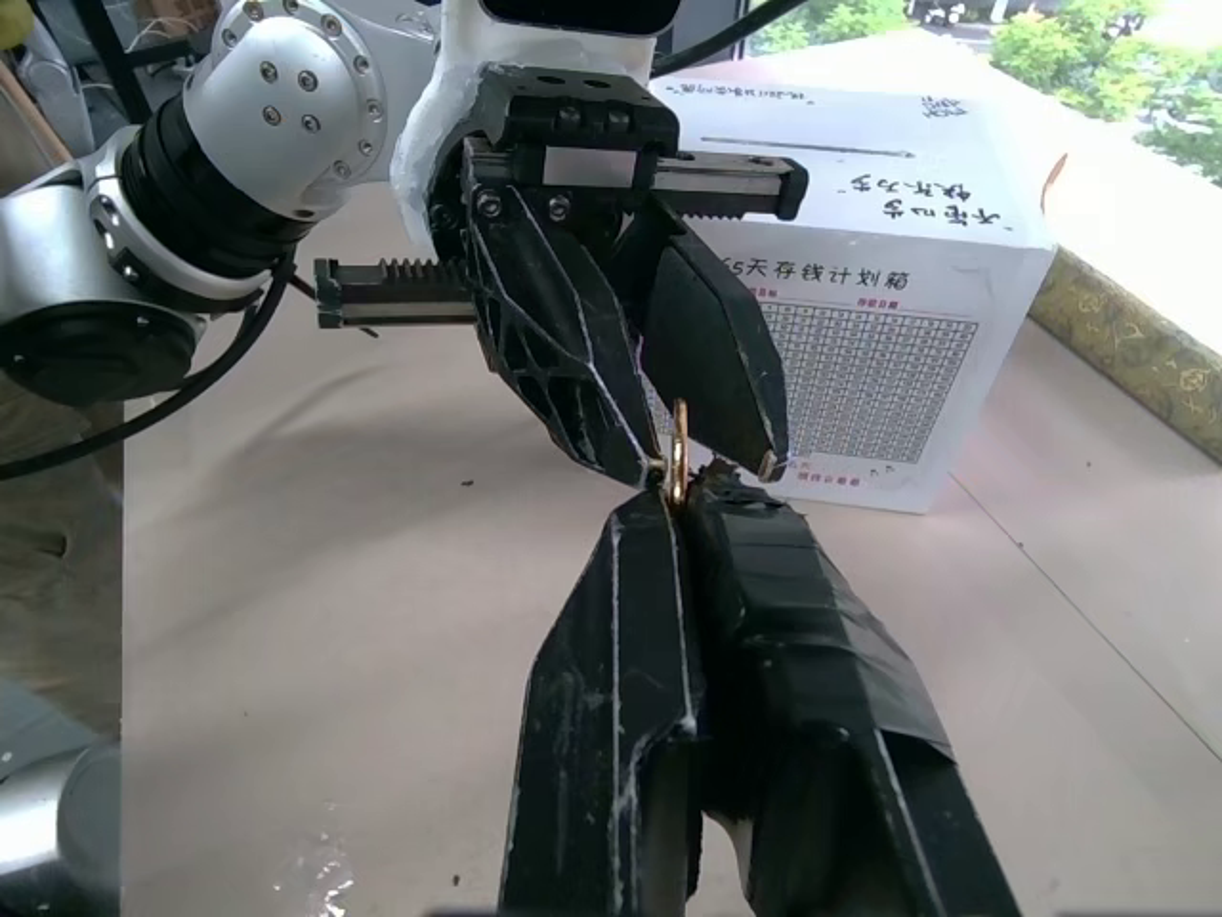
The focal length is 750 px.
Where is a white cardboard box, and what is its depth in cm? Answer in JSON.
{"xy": [898, 287], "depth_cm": 32.5}
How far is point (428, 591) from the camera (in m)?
0.333
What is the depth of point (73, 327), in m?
0.248
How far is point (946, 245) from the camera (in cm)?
31.0
